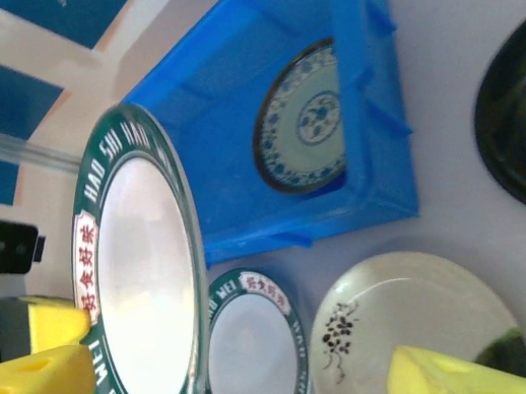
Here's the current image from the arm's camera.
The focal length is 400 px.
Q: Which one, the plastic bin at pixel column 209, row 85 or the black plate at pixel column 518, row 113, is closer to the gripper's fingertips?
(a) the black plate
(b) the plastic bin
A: (a)
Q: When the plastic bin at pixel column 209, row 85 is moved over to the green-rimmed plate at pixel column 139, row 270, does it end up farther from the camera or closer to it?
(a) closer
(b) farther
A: (a)
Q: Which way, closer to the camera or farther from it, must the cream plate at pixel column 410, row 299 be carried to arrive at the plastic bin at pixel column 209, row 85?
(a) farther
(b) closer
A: (a)
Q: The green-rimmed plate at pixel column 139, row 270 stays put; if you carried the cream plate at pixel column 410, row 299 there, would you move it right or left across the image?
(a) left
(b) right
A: (a)
